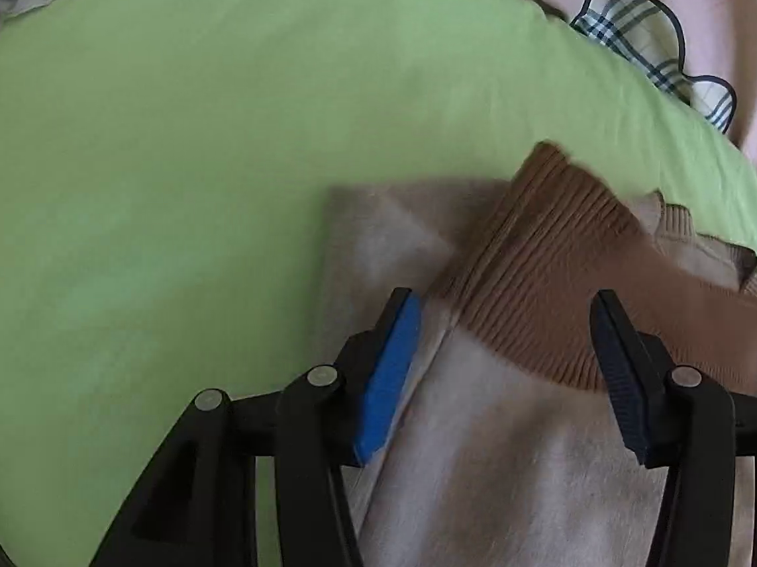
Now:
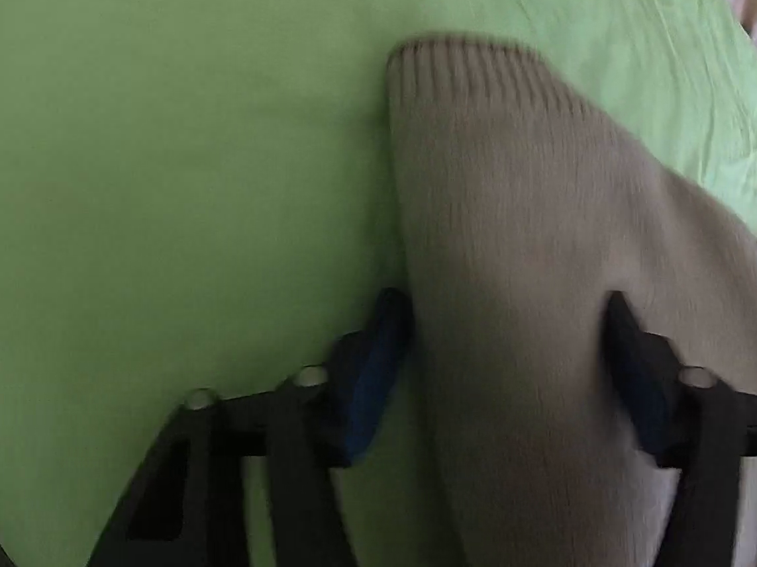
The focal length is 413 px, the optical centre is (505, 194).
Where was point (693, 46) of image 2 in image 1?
[715, 232]
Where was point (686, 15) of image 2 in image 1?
[709, 199]
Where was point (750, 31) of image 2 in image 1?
out of view
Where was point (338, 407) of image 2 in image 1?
on the gripper
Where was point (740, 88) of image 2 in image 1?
out of view
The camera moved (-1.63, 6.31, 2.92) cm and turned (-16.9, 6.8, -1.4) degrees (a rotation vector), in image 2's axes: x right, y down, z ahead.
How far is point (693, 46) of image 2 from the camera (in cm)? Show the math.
Same point in image 1: (715, 232)
Lens distortion: too large to triangulate
Depth by eye ≈ 30.1 cm
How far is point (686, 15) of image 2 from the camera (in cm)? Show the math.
Same point in image 1: (709, 199)
Lens distortion: too large to triangulate
Depth by eye ≈ 30.4 cm
